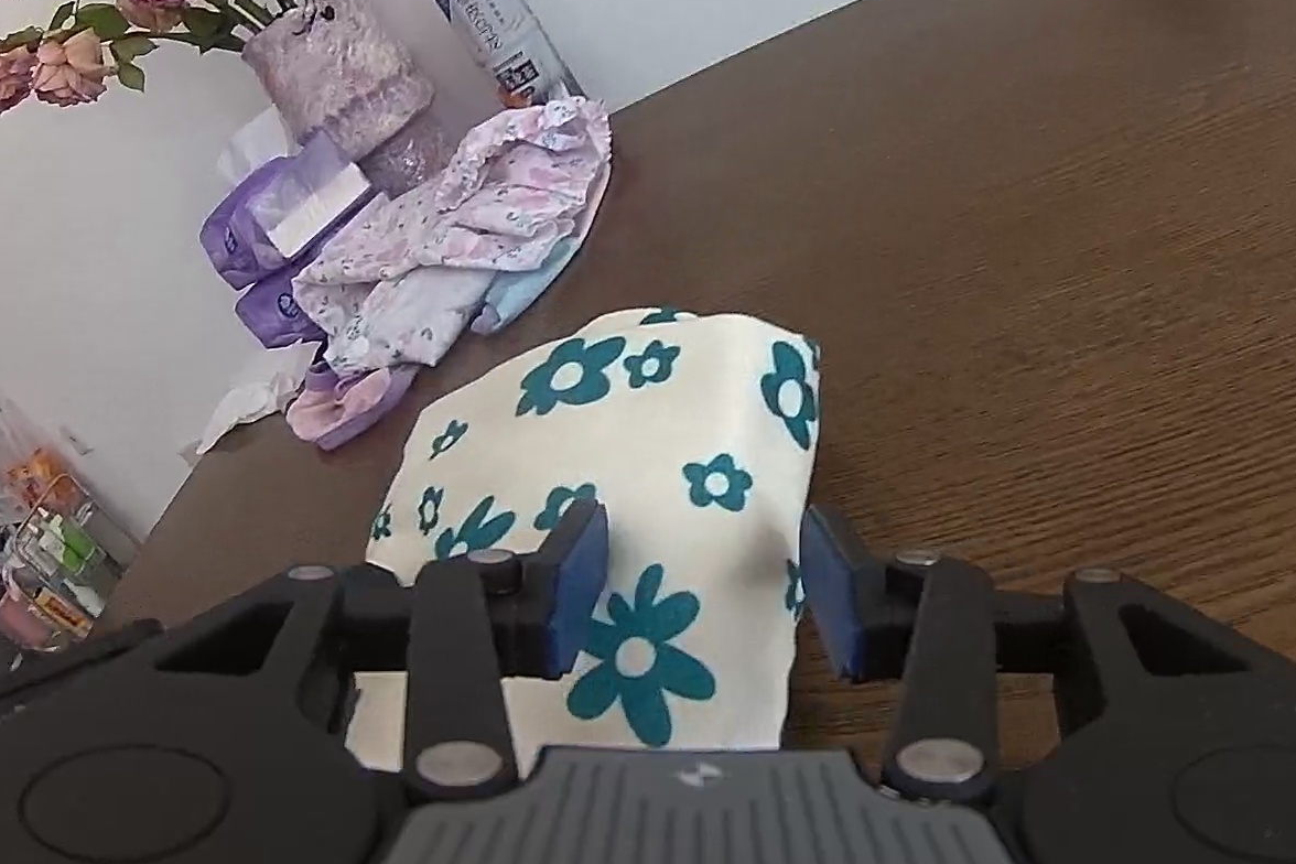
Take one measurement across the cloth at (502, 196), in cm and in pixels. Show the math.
Actual size ≈ 23.7 cm
Endpoints: (327, 348), (604, 110)
Size in the image = √((604 − 327)² + (348 − 110)²) = 365 px
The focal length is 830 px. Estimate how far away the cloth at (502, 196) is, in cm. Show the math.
Depth = focal length × actual size ÷ size in the image = 830 × 23.7 ÷ 365 = 53.9 cm
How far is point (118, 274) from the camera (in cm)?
99.8
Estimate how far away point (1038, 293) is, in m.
0.245
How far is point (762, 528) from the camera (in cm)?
15.5
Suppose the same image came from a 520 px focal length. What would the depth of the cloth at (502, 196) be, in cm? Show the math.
Depth = focal length × actual size ÷ size in the image = 520 × 23.7 ÷ 365 = 33.8 cm
